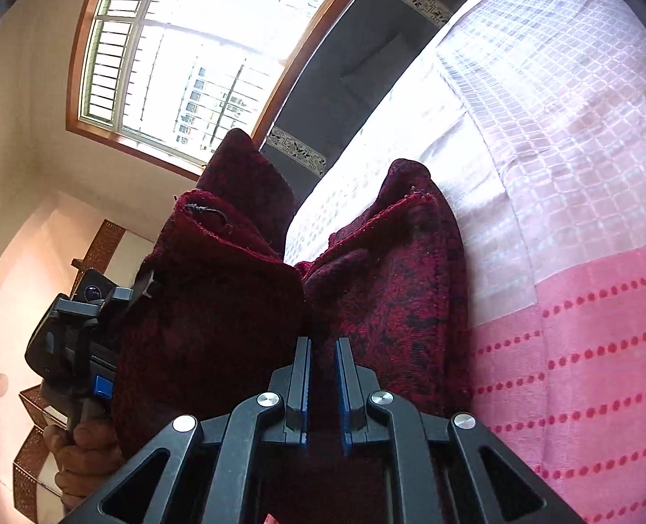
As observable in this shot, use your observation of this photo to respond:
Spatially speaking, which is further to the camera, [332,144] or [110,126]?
[110,126]

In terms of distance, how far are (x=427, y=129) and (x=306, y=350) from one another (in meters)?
0.266

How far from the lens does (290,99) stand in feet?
3.861

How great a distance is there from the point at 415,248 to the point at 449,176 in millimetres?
96

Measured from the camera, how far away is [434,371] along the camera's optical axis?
102 mm

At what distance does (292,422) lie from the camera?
0.239ft

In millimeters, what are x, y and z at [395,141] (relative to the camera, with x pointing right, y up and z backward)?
(96, 160, -333)

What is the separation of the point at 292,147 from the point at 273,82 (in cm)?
52.2

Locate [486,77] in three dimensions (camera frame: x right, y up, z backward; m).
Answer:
(0.154, 0.177, -0.181)

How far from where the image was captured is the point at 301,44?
44.13 inches

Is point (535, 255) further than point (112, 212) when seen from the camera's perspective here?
No

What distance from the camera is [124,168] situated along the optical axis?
167.4 cm

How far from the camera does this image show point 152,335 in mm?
111

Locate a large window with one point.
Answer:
(188, 64)

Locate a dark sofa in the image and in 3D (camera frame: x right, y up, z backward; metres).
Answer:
(356, 64), at (0.146, 0.855, -0.957)

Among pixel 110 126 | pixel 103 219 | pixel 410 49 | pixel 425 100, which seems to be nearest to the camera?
pixel 425 100

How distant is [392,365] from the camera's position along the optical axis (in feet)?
0.384

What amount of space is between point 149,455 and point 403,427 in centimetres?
7.1

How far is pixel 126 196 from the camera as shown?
6.018 ft
